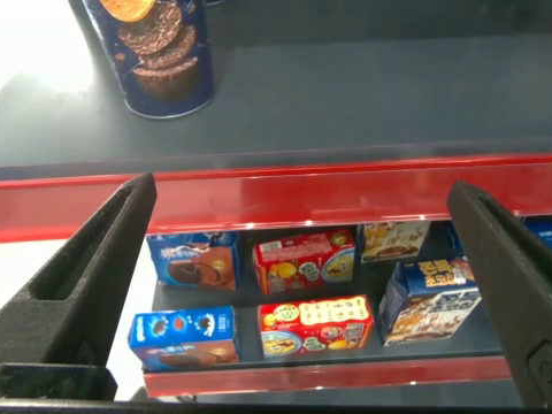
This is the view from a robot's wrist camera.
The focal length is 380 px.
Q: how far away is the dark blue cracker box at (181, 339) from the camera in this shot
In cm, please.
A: roughly 47.0cm
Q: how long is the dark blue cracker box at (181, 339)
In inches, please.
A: roughly 5.2in
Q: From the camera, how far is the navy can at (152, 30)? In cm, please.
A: roughly 21.1cm
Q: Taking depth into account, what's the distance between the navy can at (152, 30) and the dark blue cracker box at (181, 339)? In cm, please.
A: roughly 37.2cm
